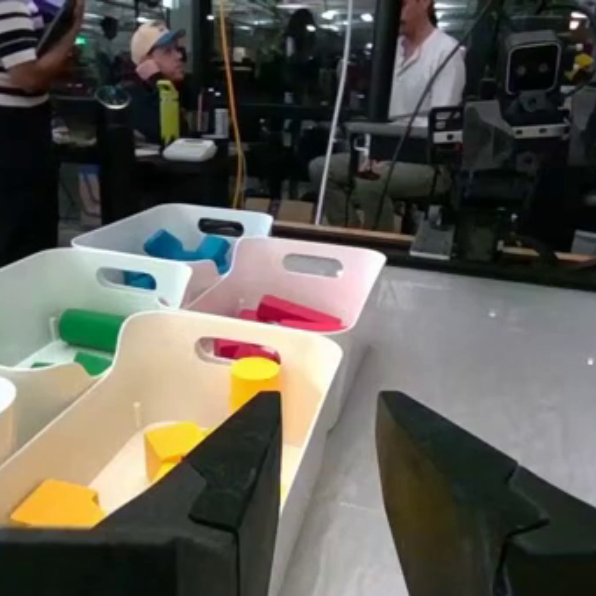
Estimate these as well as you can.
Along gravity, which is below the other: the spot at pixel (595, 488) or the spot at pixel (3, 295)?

the spot at pixel (595, 488)

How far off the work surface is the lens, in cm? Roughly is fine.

23 cm

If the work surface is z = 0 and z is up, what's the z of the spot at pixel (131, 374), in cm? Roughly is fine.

6 cm

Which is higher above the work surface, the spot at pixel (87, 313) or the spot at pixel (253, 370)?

the spot at pixel (253, 370)

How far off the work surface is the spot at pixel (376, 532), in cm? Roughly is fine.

0 cm

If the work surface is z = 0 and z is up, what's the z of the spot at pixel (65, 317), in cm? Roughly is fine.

4 cm

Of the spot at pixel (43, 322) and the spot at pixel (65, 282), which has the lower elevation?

the spot at pixel (43, 322)

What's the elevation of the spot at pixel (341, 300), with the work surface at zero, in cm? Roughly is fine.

4 cm

